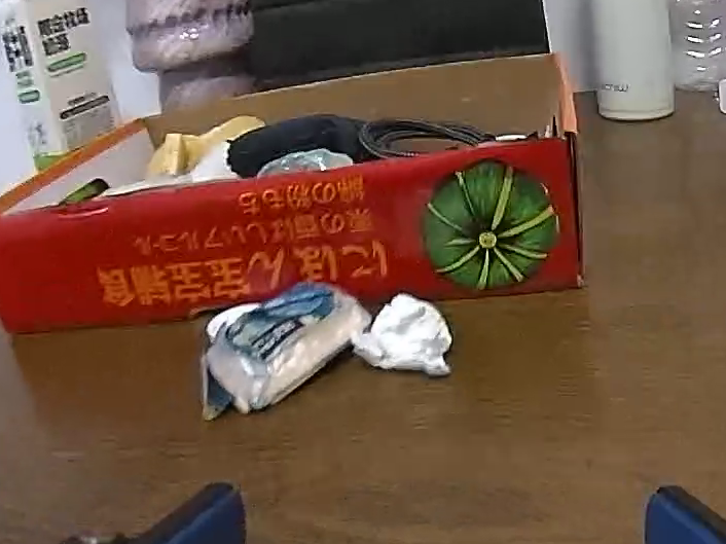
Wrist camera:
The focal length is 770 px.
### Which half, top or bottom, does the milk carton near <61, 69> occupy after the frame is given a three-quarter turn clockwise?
bottom

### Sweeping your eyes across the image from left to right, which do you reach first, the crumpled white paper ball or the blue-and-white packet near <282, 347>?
the blue-and-white packet

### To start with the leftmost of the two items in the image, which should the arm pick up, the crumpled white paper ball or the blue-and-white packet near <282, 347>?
the blue-and-white packet

